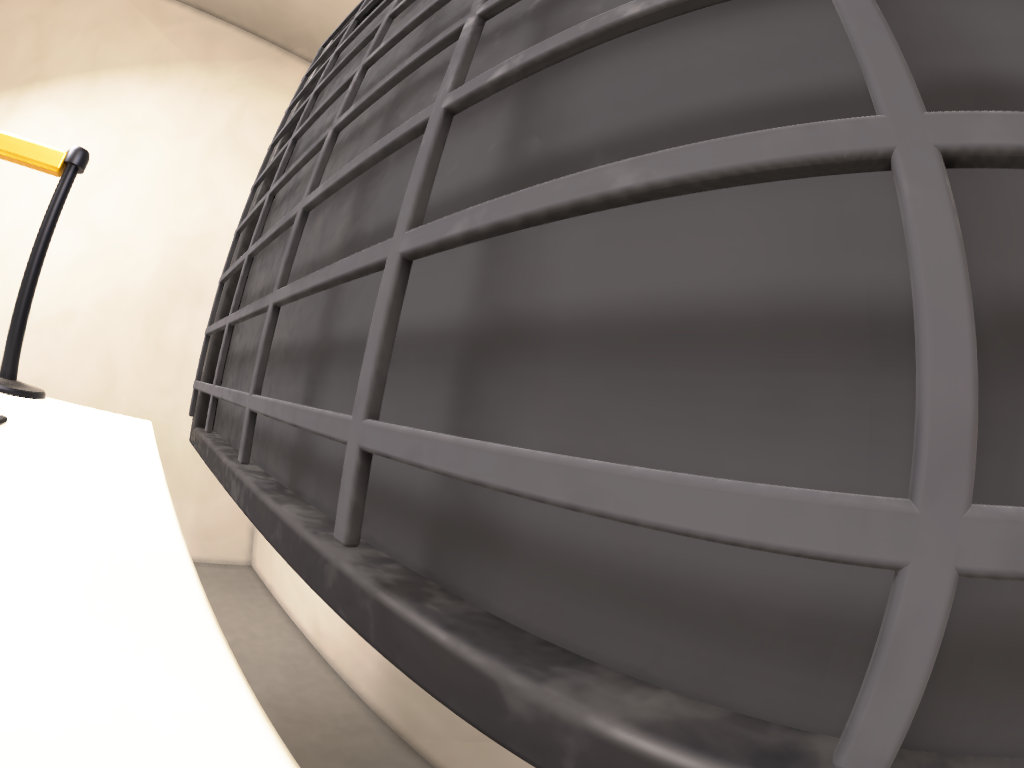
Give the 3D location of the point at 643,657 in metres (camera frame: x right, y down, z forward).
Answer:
(0.053, 0.110, 0.155)

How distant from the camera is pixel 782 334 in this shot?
0.486 ft

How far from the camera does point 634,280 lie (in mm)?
198

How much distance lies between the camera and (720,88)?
7.12 inches

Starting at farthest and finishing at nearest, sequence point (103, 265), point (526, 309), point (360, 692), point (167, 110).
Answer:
point (167, 110) → point (103, 265) → point (360, 692) → point (526, 309)

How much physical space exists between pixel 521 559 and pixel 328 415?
135mm

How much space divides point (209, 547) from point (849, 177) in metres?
2.32

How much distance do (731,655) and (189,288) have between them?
2.15 meters

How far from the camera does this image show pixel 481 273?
0.27 m

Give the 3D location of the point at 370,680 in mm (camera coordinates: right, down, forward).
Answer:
(-392, 821, 1039)

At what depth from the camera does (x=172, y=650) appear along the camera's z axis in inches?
4.84

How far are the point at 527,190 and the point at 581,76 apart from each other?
6.07 inches

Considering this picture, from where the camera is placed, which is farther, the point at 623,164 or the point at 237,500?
the point at 237,500

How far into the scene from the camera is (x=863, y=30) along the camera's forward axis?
3.26 inches

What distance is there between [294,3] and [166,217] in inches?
45.73

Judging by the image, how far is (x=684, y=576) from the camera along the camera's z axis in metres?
0.15

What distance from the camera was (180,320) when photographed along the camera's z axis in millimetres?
1592

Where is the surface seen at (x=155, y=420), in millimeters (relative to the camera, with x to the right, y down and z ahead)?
(-1511, 155, 1522)

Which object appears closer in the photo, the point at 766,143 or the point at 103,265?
the point at 766,143

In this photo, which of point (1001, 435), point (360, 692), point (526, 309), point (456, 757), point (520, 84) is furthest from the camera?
point (360, 692)

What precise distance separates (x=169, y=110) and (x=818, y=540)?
2.46 m

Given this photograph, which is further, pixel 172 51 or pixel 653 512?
pixel 172 51

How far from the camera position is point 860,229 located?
0.13 meters
